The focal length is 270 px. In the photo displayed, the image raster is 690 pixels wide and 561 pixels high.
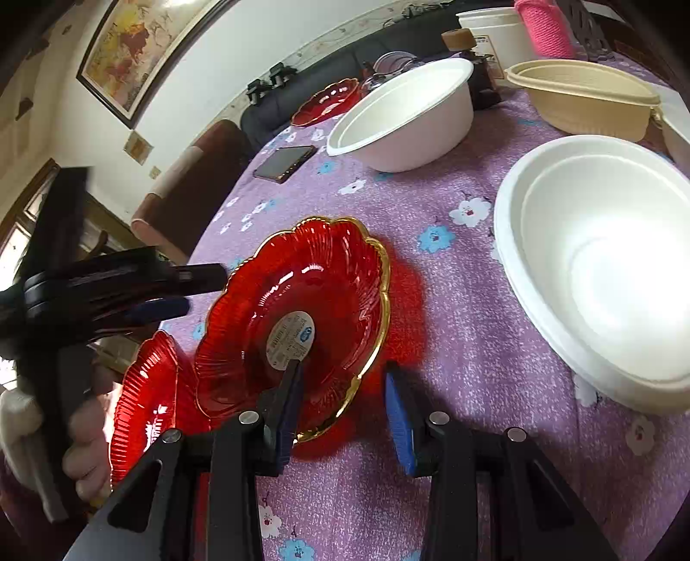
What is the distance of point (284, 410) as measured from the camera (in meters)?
0.085

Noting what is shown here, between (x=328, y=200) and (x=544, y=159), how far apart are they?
19.1cm

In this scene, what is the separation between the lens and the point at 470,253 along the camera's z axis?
0.129 m

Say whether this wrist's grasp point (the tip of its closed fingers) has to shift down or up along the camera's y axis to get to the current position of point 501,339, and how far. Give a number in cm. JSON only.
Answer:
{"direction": "up", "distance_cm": 1.8}

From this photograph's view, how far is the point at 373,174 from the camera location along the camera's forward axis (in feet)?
0.722

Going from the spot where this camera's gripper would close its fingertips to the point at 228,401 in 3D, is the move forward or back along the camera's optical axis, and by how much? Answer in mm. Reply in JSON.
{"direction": "forward", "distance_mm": 30}

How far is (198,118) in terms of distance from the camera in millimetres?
1385

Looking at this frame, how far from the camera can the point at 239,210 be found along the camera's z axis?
0.371m

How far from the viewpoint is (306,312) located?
17.9 cm

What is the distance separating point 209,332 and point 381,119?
25.7cm

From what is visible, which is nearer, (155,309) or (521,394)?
(521,394)

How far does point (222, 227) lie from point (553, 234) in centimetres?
41.1

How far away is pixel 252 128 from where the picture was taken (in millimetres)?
1246

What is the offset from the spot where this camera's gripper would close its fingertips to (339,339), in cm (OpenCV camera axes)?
(-0.2, -1.2, 2.3)

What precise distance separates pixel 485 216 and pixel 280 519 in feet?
0.695

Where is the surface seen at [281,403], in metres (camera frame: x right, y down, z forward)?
(-0.021, 0.038, 0.088)

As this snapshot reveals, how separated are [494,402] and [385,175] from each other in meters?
0.190

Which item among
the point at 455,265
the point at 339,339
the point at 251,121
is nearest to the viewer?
the point at 455,265

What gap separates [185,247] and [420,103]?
1.281m

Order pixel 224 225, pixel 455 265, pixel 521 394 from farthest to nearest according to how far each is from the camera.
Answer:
pixel 224 225 > pixel 455 265 > pixel 521 394

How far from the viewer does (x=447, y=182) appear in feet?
0.535

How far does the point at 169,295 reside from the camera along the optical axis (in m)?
0.126

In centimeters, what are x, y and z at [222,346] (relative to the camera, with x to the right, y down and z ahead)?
(-9.4, 3.9, 19.3)

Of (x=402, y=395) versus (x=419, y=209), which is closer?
(x=402, y=395)

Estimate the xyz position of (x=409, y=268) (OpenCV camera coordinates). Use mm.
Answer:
(39, -17, 148)

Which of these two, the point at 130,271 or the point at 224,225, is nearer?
the point at 130,271

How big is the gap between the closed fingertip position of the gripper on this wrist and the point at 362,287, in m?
0.051
